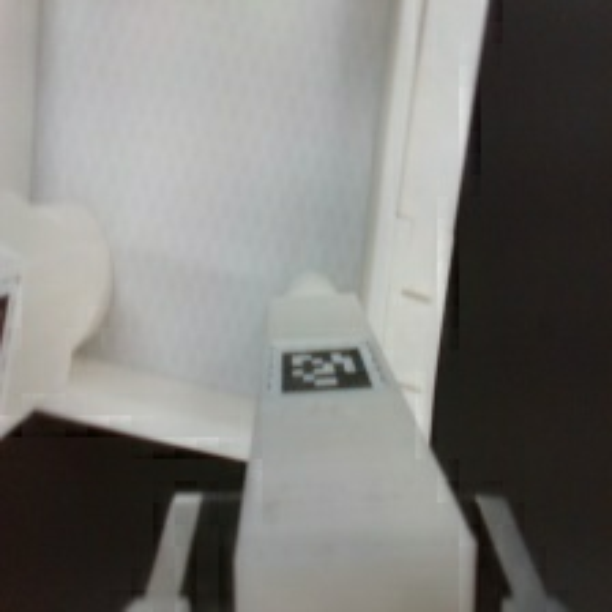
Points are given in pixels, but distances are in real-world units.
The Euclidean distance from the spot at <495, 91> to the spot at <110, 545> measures 20.2 cm.
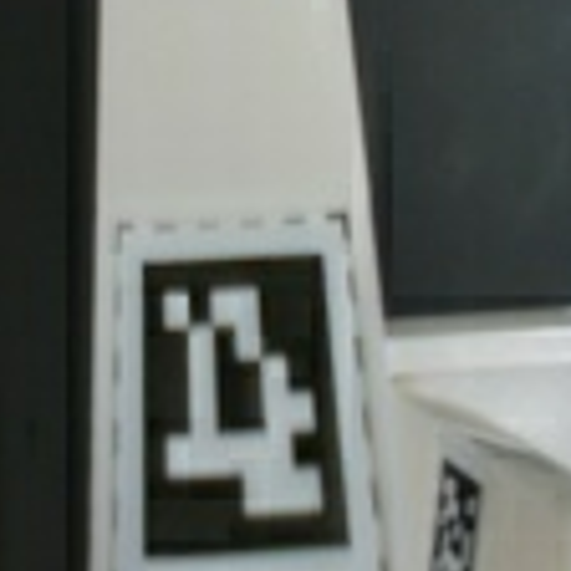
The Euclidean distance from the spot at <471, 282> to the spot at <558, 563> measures 12.5 cm.
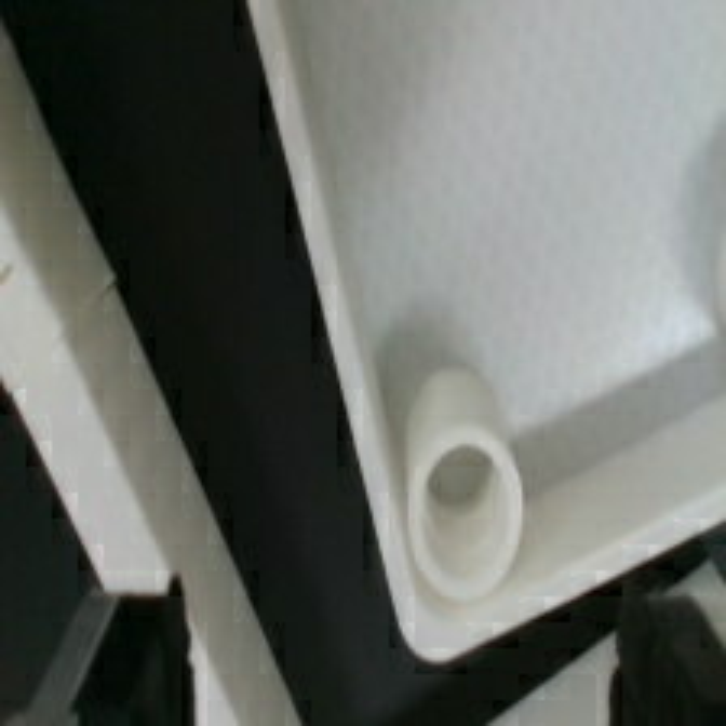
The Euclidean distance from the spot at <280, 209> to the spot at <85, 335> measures 5.9 cm.
